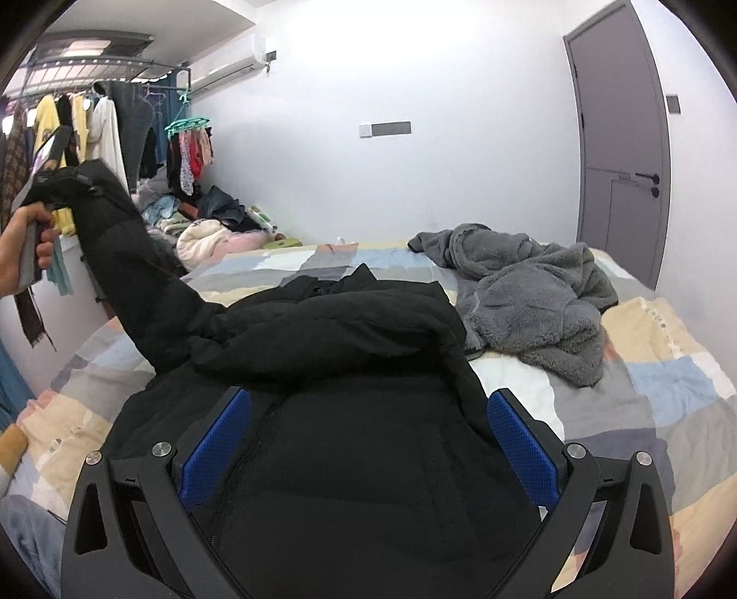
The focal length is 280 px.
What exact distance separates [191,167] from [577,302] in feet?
6.715

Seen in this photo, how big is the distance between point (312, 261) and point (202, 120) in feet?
5.154

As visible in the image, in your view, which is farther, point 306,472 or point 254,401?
point 254,401

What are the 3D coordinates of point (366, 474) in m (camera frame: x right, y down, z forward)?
(0.000, 0.152, 0.227)

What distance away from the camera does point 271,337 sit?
0.370 meters

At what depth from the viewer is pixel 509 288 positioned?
464 millimetres

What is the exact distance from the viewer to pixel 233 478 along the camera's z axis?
218 millimetres

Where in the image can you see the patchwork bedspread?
[653,396]

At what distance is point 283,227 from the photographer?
2.008m

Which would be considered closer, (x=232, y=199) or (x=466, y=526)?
(x=466, y=526)

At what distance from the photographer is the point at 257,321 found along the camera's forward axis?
0.416 m

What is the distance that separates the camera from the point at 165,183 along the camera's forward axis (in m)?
1.507

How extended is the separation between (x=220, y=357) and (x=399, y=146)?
171.0 centimetres

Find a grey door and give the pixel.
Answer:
[621,161]

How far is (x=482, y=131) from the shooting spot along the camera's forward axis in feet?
4.720

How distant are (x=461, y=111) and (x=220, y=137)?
5.858ft

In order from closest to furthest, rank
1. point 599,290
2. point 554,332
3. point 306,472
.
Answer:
1. point 306,472
2. point 554,332
3. point 599,290

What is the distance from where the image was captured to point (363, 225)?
6.255ft

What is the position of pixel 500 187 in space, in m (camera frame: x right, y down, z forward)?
(0.881, -0.787, 1.587)

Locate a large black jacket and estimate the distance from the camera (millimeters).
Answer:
[349, 349], 347 millimeters

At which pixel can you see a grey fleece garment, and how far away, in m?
(534, 300), 0.411 m
